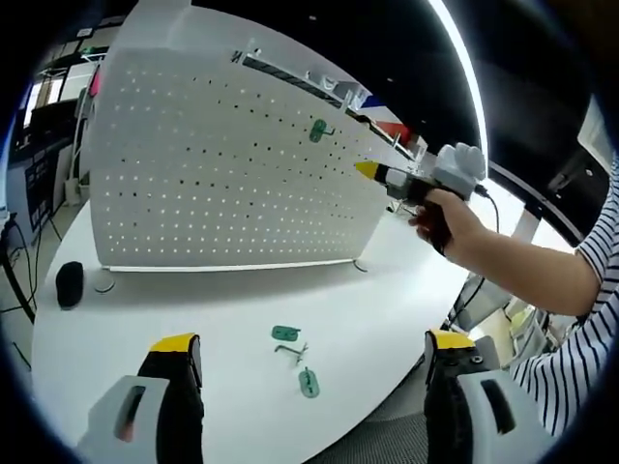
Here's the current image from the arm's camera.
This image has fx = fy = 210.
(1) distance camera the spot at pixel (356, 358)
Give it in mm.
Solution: That's 326 mm.
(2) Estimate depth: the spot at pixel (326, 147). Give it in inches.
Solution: It's roughly 14.4 in from the lens.
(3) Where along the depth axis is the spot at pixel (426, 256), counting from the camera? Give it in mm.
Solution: That's 1107 mm.
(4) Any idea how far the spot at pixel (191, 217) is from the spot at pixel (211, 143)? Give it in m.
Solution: It comes to 0.127 m.
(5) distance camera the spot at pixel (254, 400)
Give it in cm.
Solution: The depth is 20.0 cm.
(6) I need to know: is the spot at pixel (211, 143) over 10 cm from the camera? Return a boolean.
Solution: True
